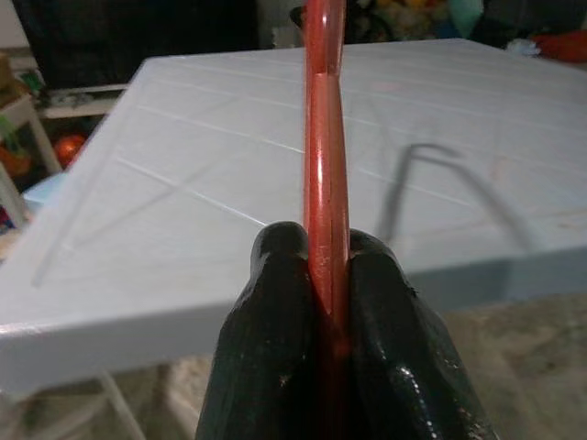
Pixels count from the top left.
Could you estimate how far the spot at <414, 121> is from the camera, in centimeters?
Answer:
41.2
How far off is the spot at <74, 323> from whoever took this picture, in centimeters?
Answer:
18.0
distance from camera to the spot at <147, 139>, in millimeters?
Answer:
381
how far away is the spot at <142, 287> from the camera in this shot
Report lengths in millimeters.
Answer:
198
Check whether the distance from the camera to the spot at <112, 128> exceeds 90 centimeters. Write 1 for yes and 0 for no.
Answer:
0
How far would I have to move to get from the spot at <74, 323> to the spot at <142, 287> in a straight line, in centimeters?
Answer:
3.4
